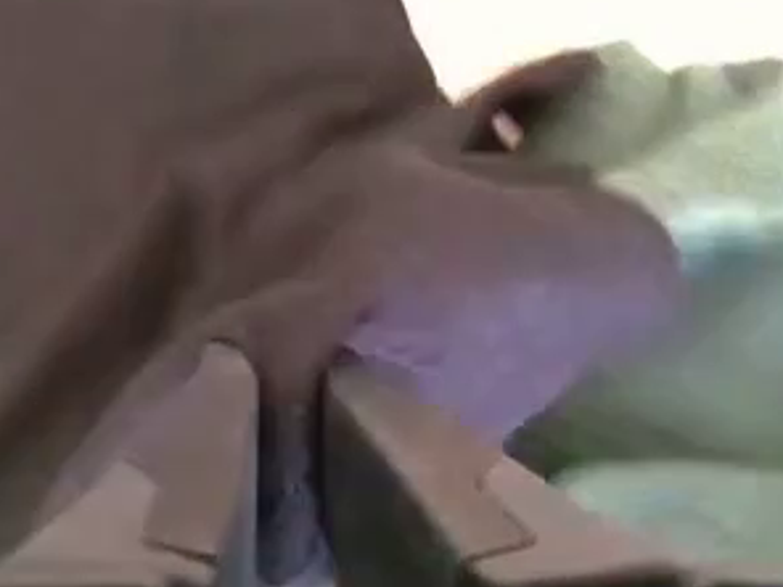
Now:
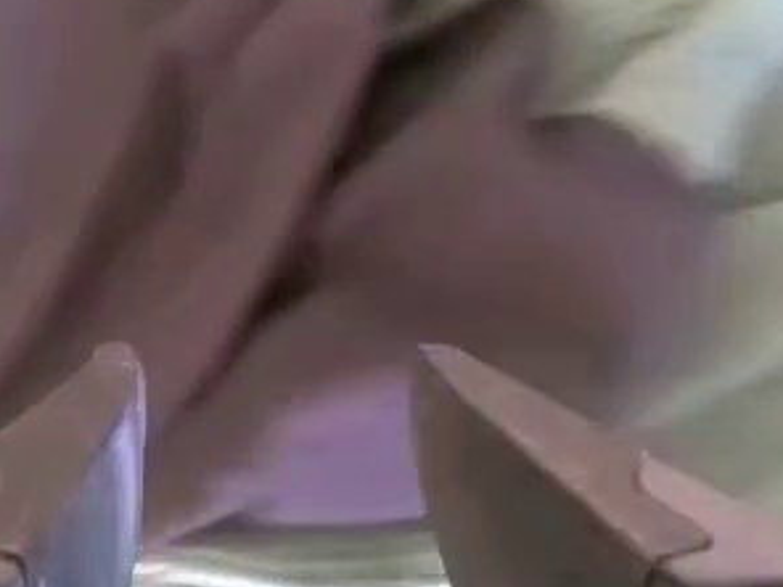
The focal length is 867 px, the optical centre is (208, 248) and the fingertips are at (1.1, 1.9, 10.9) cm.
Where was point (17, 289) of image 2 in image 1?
out of view
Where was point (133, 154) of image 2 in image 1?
[117, 288]
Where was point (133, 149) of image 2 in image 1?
[119, 282]
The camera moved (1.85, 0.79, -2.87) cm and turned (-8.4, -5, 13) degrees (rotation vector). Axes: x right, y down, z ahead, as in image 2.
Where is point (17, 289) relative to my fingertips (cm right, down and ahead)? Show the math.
Same point in image 1: out of view, so can't triangulate
Estimated depth ~ 28.8 cm
Right of the camera = (x - centre x) * depth / focal length = (17 - 208) * 28.8 / 867 = -6.3 cm
Down from the camera = (y - centre y) * depth / focal length = (289 - 248) * 28.8 / 867 = 1.4 cm
From the fingertips = (right, down, depth) - fingertips = (-6.3, 1.4, 28.8) - (1.1, 1.9, 10.9) = (-7.4, -0.5, 17.9) cm
Would the fingertips close on that exact spot? no
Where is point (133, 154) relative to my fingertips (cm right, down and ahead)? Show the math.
Same point in image 1: (117, 288)
Lens distortion: small
With the camera's turn undone = (117, 288) rotated by (8.4, 5, -13) degrees = (189, 173)
Disparity in x = 189 - 133 = 56 px
Pixels from centre = 189 - 208 = -19 px
Depth = (focal length * move right - pixels from centre * move ahead) / disparity = (867 * 1.85 - (-19) * (-2.87)) / 56 = (1603.95 - 54.53) / 56 = 1549.42 / 56 = 27.7 cm
Right of the camera = (x - centre x) * depth / focal length = (133 - 208) * 27.7 / 867 = -2.4 cm
Down from the camera = (y - centre y) * depth / focal length = (154 - 248) * 27.7 / 867 = -3.0 cm
From the fingertips = (right, down, depth) - fingertips = (-2.4, -3.0, 27.7) - (1.1, 1.9, 10.9) = (-3.5, -4.9, 16.8) cm
Would the fingertips close on that exact spot? no
